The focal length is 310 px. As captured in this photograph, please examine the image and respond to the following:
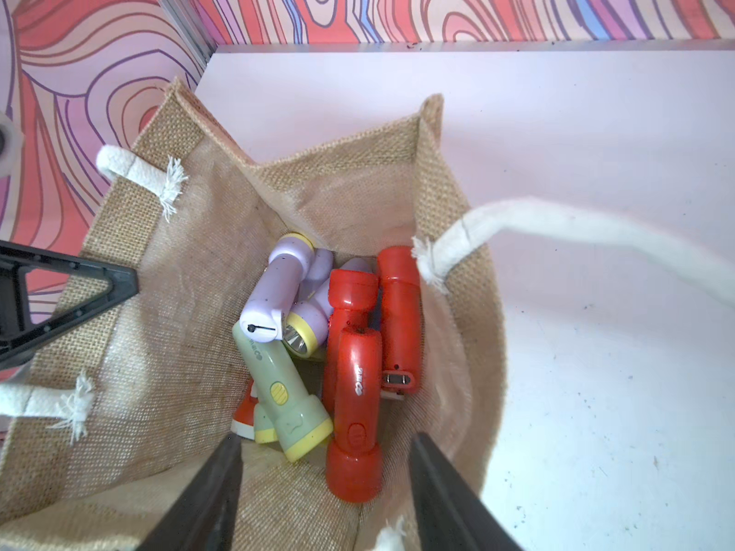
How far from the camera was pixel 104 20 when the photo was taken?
411 millimetres

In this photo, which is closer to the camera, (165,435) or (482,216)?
(482,216)

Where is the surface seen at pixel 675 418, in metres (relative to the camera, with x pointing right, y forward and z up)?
(0.256, 0.300, -0.113)

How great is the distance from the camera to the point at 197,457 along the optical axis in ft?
0.800

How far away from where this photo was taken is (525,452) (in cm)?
30.4

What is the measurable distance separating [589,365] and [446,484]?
0.309 m

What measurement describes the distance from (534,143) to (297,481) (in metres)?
0.422

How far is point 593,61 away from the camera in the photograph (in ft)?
1.395

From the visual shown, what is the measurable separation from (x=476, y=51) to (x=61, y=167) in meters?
0.623

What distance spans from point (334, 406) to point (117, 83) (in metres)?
0.576

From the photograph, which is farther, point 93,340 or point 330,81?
point 330,81

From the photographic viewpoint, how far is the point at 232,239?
25.2 centimetres

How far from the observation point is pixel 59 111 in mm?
382

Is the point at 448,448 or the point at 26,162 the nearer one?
the point at 448,448

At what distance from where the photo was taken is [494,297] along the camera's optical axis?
0.127 m

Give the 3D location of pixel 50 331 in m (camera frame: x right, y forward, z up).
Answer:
(-0.169, 0.143, -0.028)

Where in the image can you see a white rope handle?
(614, 228)

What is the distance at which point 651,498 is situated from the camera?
28.5 cm
